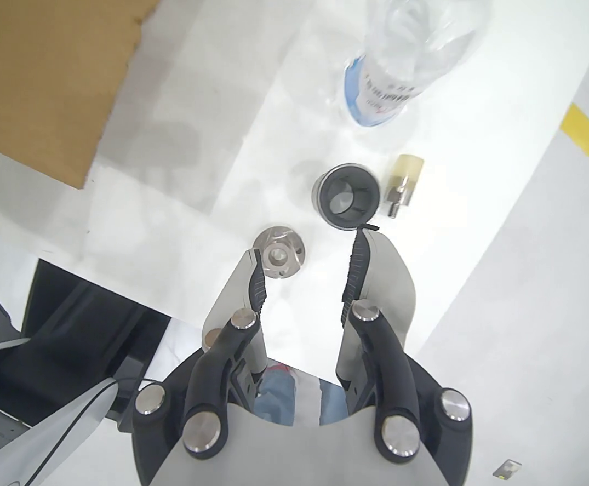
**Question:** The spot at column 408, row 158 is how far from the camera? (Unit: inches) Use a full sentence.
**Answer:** From the lens, the spot at column 408, row 158 is about 9.9 in away.

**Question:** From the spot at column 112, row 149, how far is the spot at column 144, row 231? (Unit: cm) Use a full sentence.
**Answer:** Going straight from the spot at column 112, row 149 to the spot at column 144, row 231 covers 8.7 cm.

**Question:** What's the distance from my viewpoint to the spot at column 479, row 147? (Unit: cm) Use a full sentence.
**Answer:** The range from the camera to the spot at column 479, row 147 is 26.1 cm.

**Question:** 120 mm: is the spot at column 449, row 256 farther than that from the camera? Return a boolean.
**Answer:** true

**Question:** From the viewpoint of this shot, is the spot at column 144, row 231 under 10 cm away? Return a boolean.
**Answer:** false

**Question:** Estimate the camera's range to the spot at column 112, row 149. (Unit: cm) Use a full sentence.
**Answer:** The spot at column 112, row 149 is at a depth of 26.0 cm.

